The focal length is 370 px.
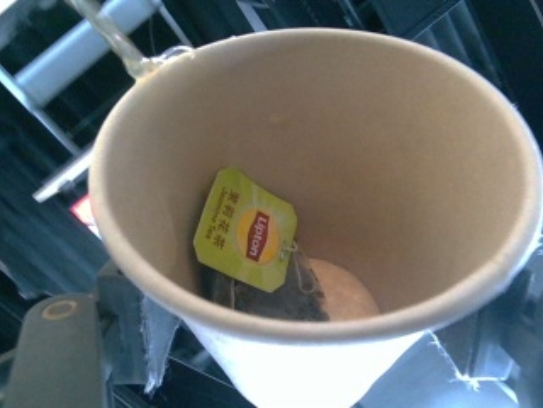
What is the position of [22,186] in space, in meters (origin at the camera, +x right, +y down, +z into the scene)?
(-1.347, -0.097, 1.958)

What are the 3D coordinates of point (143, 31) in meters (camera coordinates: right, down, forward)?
(-0.649, -0.873, 1.846)

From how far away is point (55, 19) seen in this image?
1.759 meters

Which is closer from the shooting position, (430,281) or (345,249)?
(430,281)

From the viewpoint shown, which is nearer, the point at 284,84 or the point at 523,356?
the point at 523,356

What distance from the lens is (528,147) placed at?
6.1 cm

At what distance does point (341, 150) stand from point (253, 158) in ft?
0.088

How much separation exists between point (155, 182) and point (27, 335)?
0.121ft

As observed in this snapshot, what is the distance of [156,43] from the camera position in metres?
1.881

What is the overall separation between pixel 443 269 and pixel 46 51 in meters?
2.081

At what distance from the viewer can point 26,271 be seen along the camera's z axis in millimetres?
2176

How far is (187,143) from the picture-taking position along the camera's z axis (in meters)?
0.090

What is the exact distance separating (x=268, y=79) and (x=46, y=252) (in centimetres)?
248.5

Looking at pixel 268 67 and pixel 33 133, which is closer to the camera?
pixel 268 67

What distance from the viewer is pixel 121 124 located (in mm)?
69

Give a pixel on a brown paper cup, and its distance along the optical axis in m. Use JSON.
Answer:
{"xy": [313, 211], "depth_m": 0.136}

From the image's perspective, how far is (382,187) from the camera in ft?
0.353

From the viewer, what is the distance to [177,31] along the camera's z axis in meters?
1.836
